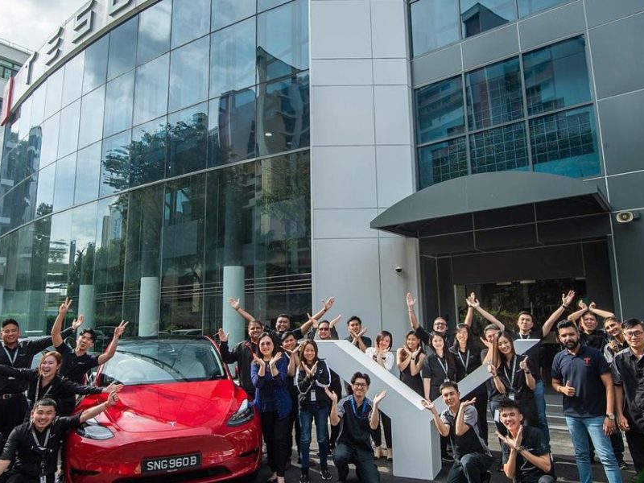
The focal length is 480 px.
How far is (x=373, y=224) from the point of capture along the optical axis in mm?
9590

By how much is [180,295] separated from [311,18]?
8104 mm

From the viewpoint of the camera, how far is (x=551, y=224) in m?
9.14

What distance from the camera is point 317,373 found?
222 inches

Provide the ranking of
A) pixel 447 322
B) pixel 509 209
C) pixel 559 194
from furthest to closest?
pixel 447 322, pixel 509 209, pixel 559 194

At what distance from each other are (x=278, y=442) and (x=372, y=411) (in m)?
1.10

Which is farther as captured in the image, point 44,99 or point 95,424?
point 44,99

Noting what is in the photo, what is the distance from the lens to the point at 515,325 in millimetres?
10925

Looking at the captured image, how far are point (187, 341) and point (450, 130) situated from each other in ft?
24.7

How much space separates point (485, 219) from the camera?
32.4ft

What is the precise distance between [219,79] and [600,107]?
31.7ft

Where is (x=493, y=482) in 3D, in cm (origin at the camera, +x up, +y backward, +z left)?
(-266, -520, -189)

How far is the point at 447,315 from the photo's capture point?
451 inches

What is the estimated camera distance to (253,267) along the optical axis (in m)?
12.3

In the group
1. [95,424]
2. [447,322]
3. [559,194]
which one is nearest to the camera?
[95,424]

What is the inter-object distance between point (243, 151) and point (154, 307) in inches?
205

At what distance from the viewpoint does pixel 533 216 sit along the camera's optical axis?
30.5ft

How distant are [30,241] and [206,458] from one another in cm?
1856

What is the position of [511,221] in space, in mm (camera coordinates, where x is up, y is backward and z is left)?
(401, -9568, -3858)

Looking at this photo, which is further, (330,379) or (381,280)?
(381,280)

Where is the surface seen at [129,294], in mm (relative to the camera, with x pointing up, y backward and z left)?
(-1581, -14594, 5762)

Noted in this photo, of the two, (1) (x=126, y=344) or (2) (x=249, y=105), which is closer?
(1) (x=126, y=344)

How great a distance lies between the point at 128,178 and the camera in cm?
1549
